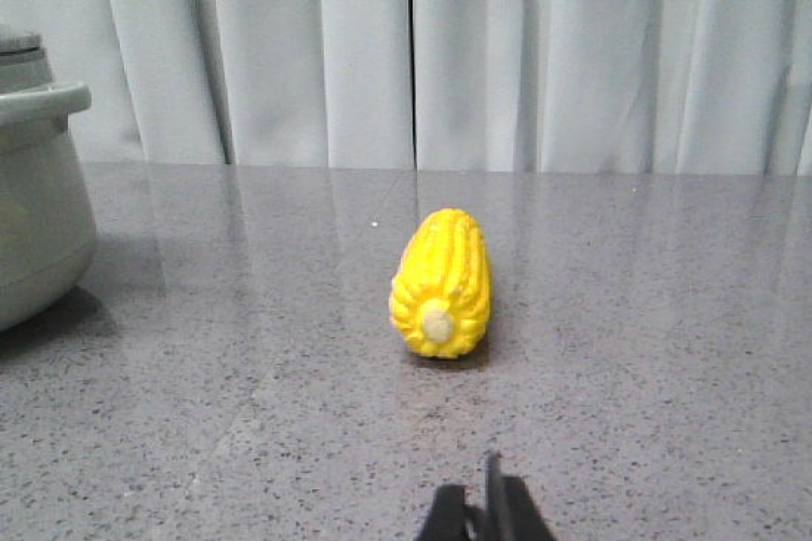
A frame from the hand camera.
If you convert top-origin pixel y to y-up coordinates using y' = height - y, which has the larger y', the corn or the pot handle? the pot handle
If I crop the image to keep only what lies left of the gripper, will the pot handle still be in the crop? yes
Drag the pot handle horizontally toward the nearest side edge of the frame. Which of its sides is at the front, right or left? left
